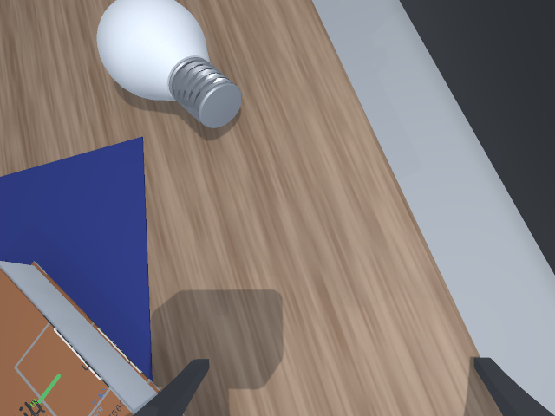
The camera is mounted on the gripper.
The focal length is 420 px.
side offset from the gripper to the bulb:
left 8.4 cm
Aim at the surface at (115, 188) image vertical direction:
up
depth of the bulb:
19.9 cm
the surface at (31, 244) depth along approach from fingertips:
7.0 cm
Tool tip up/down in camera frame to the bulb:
up
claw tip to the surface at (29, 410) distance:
13.8 cm
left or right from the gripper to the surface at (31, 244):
left
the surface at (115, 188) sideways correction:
left 12.7 cm
